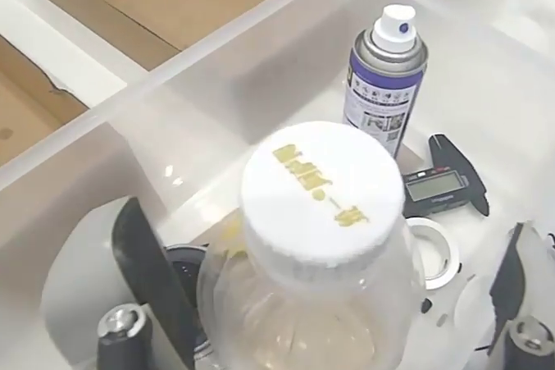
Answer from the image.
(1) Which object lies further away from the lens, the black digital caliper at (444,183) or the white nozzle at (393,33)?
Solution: the black digital caliper
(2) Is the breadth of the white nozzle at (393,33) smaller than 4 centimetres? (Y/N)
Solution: Y
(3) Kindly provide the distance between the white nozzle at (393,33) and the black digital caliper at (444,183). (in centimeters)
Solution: ~11.4 centimetres
